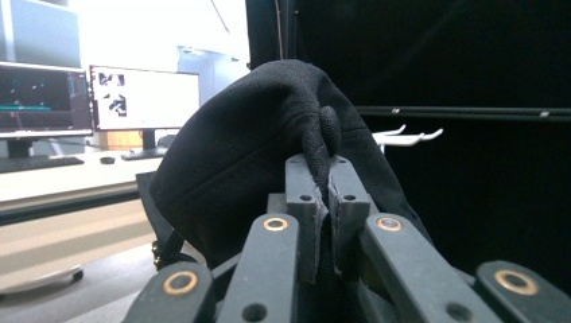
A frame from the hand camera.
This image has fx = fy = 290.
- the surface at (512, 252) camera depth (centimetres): 107
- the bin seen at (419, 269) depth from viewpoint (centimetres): Not in frame
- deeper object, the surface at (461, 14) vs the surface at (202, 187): surface at (461, 14)
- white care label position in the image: Not in view
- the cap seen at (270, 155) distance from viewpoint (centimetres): 14
